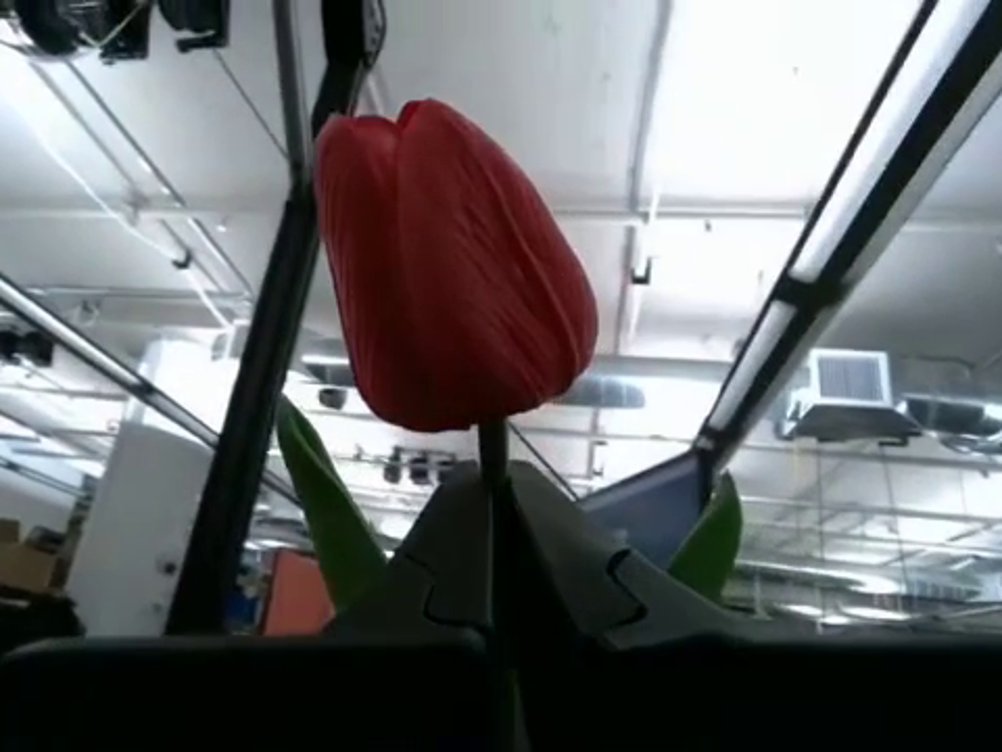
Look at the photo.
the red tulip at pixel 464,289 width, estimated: 3.5 cm.
